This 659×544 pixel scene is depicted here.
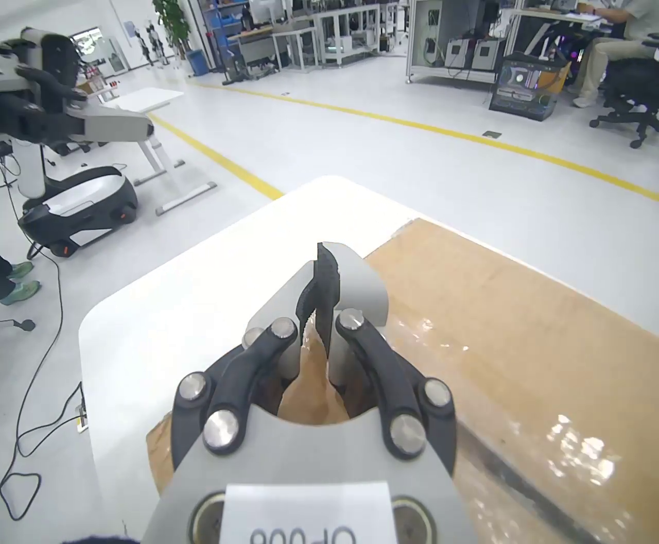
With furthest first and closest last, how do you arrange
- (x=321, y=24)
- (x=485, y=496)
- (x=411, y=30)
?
(x=321, y=24) → (x=411, y=30) → (x=485, y=496)

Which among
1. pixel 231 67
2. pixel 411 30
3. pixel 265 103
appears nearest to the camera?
pixel 411 30

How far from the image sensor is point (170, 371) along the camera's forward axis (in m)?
0.319

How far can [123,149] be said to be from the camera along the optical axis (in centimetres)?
275.2

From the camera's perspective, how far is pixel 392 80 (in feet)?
9.730

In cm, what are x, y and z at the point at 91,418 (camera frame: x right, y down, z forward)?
(-29.1, 19.5, 29.1)

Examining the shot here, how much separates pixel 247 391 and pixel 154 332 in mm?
381

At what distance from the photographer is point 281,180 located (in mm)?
1786

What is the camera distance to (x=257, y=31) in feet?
12.316

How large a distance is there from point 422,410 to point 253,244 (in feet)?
1.415

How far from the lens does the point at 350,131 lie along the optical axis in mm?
2175

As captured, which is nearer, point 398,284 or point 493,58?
point 398,284

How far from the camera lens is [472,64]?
228.1cm

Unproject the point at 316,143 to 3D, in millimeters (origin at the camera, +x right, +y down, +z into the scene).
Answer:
(-49, -1047, 2116)

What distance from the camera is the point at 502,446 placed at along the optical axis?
101 mm

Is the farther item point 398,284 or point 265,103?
point 265,103

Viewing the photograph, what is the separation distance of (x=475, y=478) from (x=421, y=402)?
0.068 metres

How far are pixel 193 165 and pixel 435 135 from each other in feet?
6.810

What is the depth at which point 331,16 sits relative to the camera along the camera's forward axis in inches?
137.93

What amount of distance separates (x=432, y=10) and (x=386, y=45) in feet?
6.216

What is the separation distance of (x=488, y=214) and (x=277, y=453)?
1.547 meters

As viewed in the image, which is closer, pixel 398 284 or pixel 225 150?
pixel 398 284

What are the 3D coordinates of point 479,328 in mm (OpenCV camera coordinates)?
(90, 37, 138)
